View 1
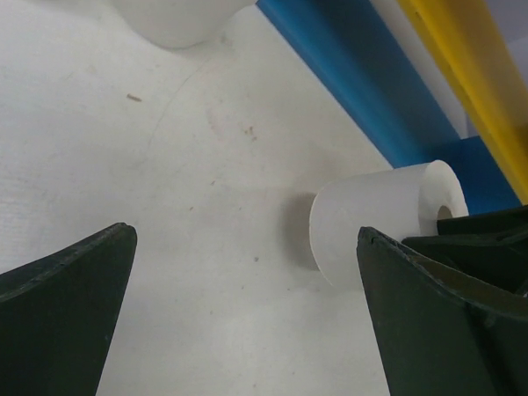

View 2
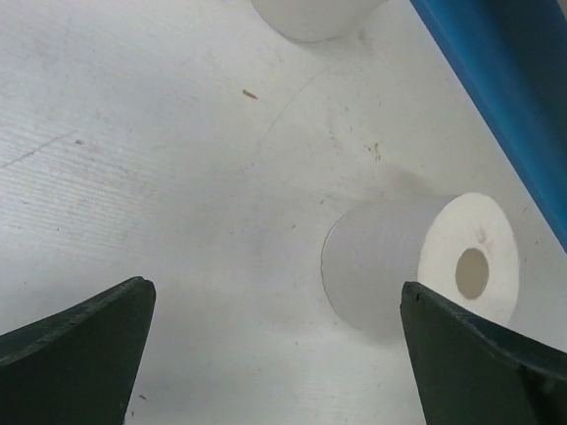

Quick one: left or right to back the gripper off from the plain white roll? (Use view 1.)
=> left
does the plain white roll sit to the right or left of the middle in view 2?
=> right
